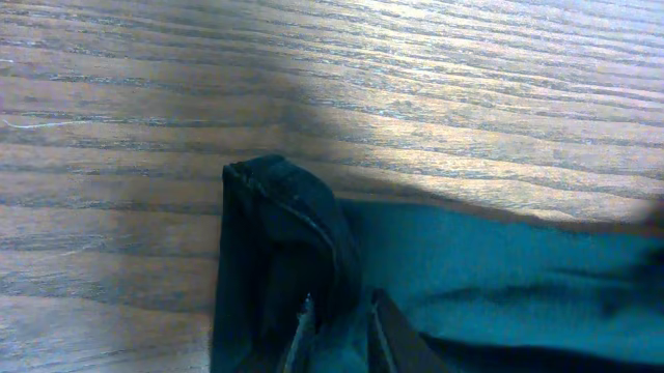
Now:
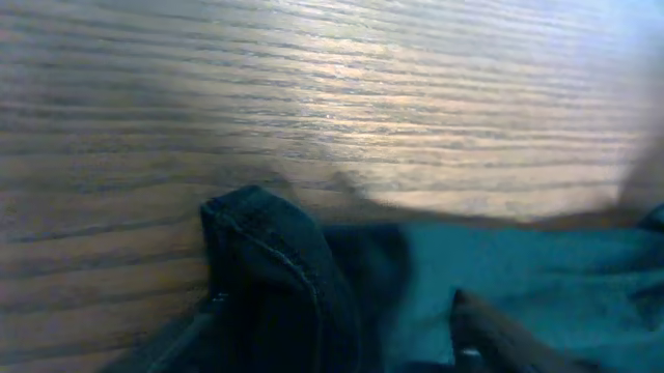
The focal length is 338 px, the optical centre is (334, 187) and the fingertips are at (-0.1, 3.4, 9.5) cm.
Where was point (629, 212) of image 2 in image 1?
out of view
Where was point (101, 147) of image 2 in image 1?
[205, 60]
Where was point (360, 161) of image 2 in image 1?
[416, 94]
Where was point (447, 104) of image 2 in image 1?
[506, 50]
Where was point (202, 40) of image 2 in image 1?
out of view
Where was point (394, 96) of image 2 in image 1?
[454, 39]
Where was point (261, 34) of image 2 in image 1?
out of view
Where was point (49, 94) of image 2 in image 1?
[169, 14]
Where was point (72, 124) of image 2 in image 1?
[184, 40]
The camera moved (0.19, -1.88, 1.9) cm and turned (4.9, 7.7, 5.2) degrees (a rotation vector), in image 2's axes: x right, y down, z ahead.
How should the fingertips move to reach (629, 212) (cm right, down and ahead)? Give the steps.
Same point in image 1: out of view, so can't triangulate
Estimated depth ≈ 19.0 cm
Right of the camera ≈ 16.8 cm
Down from the camera ≈ 1.5 cm
Offset = (right, down, depth) − fingertips = (16.8, 1.5, 19.0) − (-0.1, 3.4, 9.5) = (16.9, -1.9, 9.5) cm
Is that point where the fingertips would close? no
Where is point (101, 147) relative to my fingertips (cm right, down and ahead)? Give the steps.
Same point in image 1: (205, 60)
Lens distortion: small
Corrected for the turn = (205, 60) rotated by (-4.9, -7.7, -5.2) degrees = (144, 100)
Parallax in y = 100 − 147 = -47 px
Pixels from centre = 100 − 187 = -87 px
Depth = (focal length × move down − pixels from centre × move ahead) / parallax = (338 × (-1.88) − (-87) × 1.9) / (-47) = (-635.44 − (-165.3)) / (-47) = -470.14 / (-47) = 10.0 cm
Right of the camera = (x − centre x) × depth / focal length = (101 − 334) × 10.0 / 338 = -6.9 cm
Down from the camera = (y − centre y) × depth / focal length = (147 − 187) × 10.0 / 338 = -1.2 cm
Offset = (right, down, depth) − fingertips = (-6.9, -1.2, 10.0) − (-0.1, 3.4, 9.5) = (-6.8, -4.6, 0.5) cm
Is that point where the fingertips would close? no
